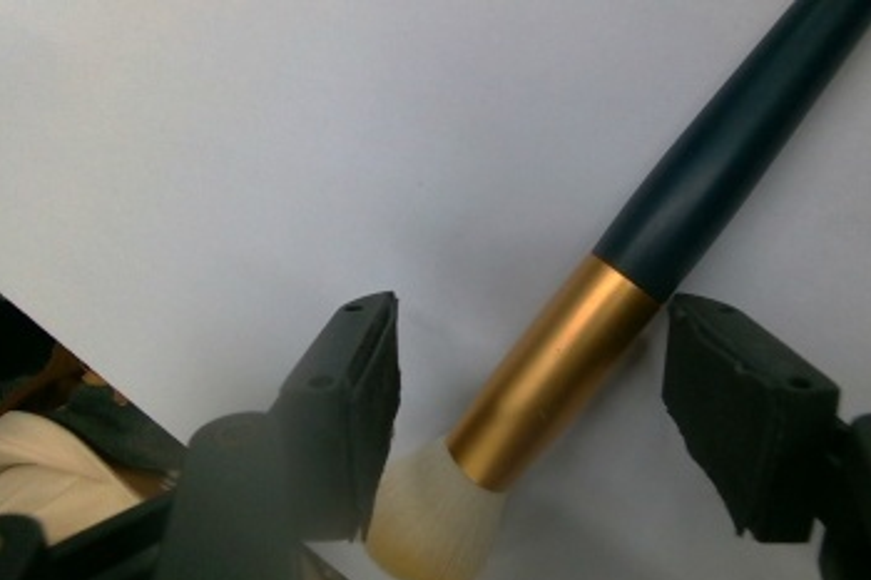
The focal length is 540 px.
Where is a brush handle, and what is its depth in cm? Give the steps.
Position in the image: (688, 197)
Endpoints: (710, 104), (774, 155)
Size in pixels = √((774 − 710)² + (155 − 104)²) = 82 px
True size ≈ 1.5 cm
Distance from the camera = focal length × true size ÷ size in pixels = 540 × 1.5 ÷ 82 = 9.9 cm
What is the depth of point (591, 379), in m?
0.103
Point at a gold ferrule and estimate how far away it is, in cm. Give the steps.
Position in the image: (548, 374)
Endpoints: (471, 476), (623, 279)
Size in pixels = √((623 − 471)² + (476 − 279)²) = 249 px
True size ≈ 4.9 cm
Distance from the camera = focal length × true size ÷ size in pixels = 540 × 4.9 ÷ 249 = 10.6 cm
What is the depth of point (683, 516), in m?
0.112
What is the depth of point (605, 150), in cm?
11.2
